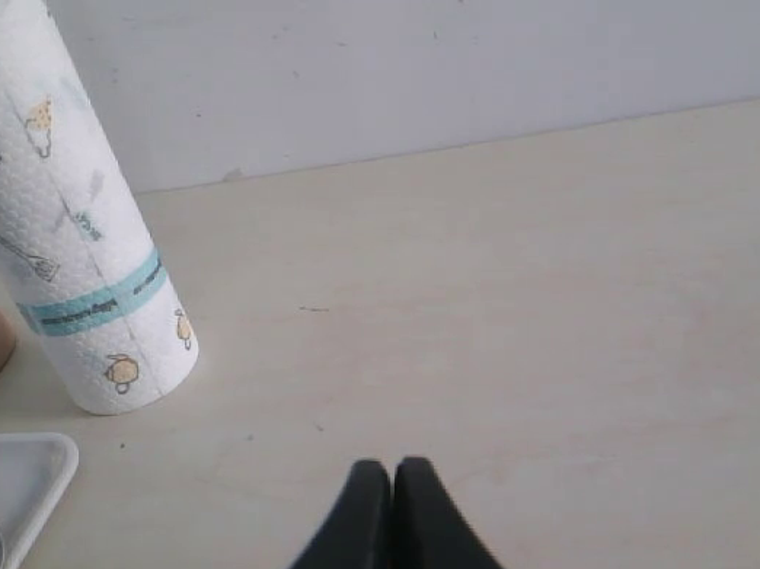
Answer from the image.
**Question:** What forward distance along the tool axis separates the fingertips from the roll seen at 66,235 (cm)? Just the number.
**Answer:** 26.3

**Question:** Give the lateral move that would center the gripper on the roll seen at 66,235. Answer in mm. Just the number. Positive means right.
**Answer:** -166

